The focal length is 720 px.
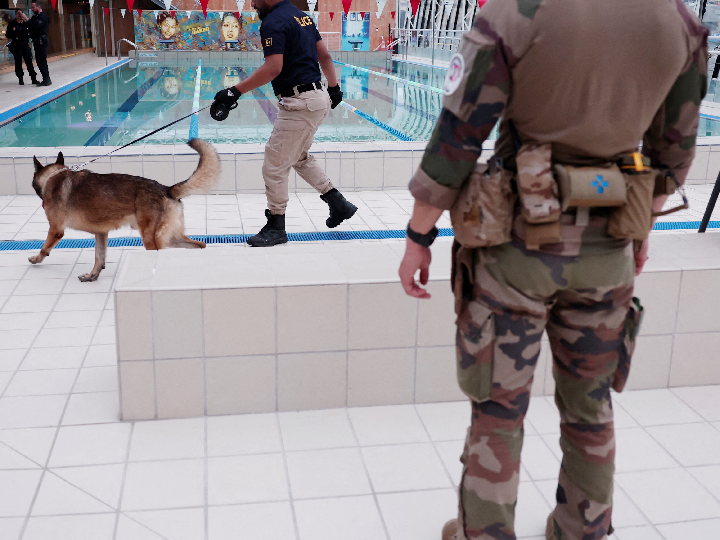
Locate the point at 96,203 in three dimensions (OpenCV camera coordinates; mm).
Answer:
(-1265, -321, 3358)

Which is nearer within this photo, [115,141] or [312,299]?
[312,299]

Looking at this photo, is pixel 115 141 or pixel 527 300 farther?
pixel 115 141

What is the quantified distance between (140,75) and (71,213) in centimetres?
1544

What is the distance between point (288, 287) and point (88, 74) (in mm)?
15648

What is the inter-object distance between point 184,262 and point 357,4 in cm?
3408

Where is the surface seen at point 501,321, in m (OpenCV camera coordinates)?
(0.29, 0.11, 1.51)

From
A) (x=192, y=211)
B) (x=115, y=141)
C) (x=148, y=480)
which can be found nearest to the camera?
(x=148, y=480)

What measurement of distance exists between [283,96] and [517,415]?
2.71 m

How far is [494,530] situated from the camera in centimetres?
162

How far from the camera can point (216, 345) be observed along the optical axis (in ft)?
7.75

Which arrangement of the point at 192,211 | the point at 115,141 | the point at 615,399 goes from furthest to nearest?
the point at 115,141
the point at 192,211
the point at 615,399

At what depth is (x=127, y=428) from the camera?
7.66 feet

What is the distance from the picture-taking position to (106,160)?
17.5ft

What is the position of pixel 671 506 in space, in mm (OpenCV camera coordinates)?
(840, 638, 2023)

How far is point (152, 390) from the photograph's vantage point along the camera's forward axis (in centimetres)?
237

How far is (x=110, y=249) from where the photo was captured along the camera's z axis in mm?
4172

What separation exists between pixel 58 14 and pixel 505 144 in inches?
968

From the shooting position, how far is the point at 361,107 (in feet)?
36.2

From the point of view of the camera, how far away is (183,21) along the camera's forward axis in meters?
26.7

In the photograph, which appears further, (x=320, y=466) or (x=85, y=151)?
(x=85, y=151)

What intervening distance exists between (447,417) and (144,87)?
44.8 feet

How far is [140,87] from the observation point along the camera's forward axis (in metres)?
14.3
